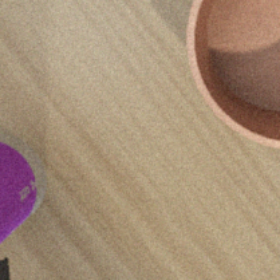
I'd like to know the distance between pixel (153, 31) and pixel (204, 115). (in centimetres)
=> 5.6
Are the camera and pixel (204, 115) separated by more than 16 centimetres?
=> Yes.
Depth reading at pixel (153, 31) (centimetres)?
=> 28.7
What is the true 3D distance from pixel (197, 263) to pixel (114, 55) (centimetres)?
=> 13.3
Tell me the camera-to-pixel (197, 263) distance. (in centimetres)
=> 31.5
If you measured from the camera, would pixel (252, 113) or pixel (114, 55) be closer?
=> pixel (252, 113)
